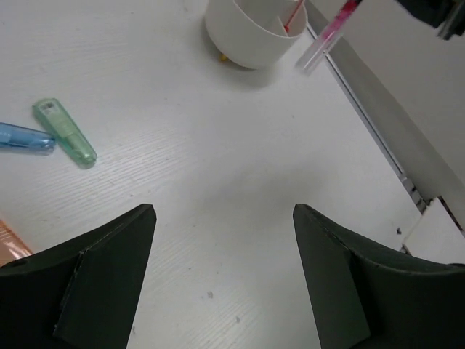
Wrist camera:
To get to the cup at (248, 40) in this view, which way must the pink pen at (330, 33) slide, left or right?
left
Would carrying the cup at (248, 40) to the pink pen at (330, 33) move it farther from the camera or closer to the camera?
closer
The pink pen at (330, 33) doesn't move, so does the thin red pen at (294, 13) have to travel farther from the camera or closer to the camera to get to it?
closer
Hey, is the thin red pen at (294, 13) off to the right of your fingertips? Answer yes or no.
yes
